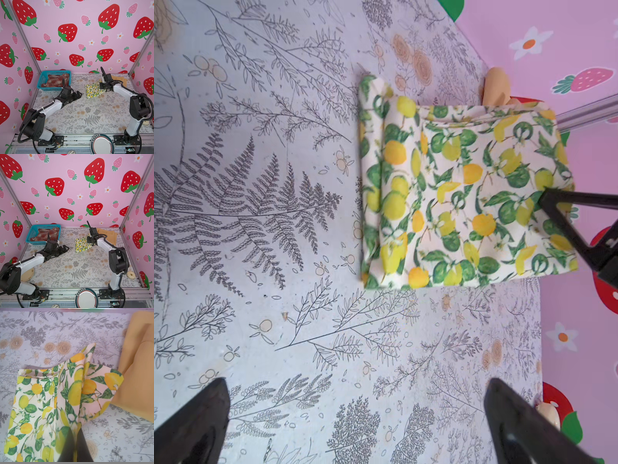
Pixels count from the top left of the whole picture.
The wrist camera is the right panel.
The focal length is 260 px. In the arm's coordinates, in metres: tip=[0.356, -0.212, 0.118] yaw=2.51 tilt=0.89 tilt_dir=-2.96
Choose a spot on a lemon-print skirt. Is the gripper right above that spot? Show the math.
Lemon-print skirt: at (461, 192)
Where the gripper would land: (252, 341)
Error right in the picture ~ 0.180 m
Error up in the picture ~ 0.121 m
Picture right, in the arm's axes = (cos(yaw), sin(yaw)) = (cos(2.51), sin(2.51)) = (-0.807, 0.590)
Picture up, in the arm's axes = (-sin(yaw), cos(yaw)) = (-0.590, -0.807)
Move = error right * picture right + error up * picture up = 0.180 * (-0.807, 0.590) + 0.121 * (-0.590, -0.807) = (-0.217, 0.009) m
Goal = tip + move = (0.356, -0.212) + (-0.217, 0.009) = (0.139, -0.203) m
Distance to move = sqrt((-0.217)**2 + 0.009**2) = 0.217 m
Lined up (within 0.02 m)? 0.217 >= 0.02, so no
